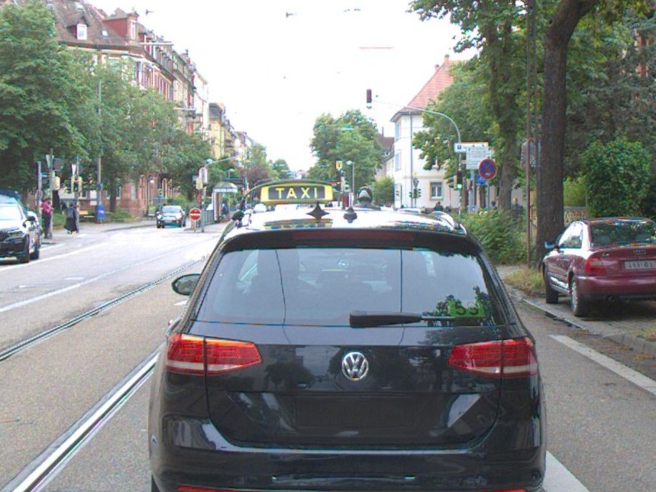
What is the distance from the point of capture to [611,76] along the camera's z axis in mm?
39637

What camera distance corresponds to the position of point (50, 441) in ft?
26.5

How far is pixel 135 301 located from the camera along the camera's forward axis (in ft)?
65.4

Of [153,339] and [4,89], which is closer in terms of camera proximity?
[153,339]

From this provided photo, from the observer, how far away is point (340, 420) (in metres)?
4.85

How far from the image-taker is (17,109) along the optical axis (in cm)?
7515

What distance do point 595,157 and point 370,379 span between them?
32.0 meters

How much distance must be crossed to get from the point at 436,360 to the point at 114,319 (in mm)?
11953

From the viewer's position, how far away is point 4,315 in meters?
17.3

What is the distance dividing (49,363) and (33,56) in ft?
218

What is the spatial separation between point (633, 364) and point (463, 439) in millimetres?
8227

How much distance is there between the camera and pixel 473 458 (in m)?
4.90

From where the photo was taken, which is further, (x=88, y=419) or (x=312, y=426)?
(x=88, y=419)

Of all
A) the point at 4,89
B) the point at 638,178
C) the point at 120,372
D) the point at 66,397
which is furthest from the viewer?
the point at 4,89

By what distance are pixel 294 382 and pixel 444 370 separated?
0.59 meters

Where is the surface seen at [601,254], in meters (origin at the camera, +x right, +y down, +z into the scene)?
(4.00, 0.12, 17.96)

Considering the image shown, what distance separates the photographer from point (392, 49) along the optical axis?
192 ft

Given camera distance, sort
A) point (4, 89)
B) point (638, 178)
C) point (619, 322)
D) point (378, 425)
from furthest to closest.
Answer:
point (4, 89) → point (638, 178) → point (619, 322) → point (378, 425)

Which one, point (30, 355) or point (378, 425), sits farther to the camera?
point (30, 355)

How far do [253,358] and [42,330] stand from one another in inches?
423

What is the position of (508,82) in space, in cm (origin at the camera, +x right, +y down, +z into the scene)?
(474, -409, 3215)

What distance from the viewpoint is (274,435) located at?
4.84m

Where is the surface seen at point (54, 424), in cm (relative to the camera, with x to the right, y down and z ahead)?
(-189, 117, 861)
